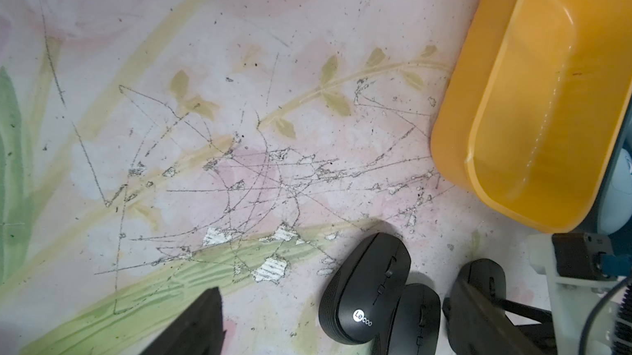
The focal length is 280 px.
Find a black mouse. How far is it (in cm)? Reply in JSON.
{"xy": [362, 293], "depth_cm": 22.9}
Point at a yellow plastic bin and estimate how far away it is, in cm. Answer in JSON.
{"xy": [545, 72], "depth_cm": 31.1}
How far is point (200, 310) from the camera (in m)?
0.083
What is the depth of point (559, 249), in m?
0.212
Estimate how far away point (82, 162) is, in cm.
18.6
